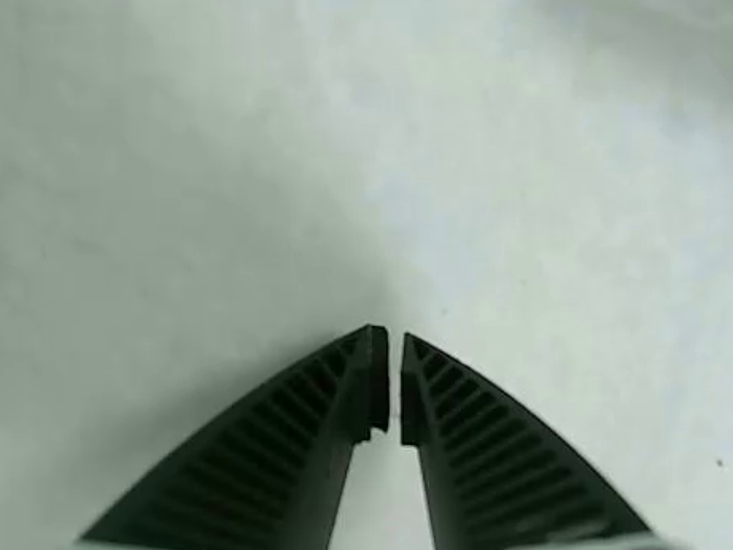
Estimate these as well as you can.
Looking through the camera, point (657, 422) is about 134 millimeters away.
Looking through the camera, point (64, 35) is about 121 millimeters away.
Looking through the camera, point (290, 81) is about 124 millimeters away.
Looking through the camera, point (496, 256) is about 129 millimeters away.
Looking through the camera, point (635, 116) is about 128 millimeters away.
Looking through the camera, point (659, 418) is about 134 millimeters away.
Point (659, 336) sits 132 millimeters from the camera.
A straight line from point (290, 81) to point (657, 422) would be 93 millimeters long.
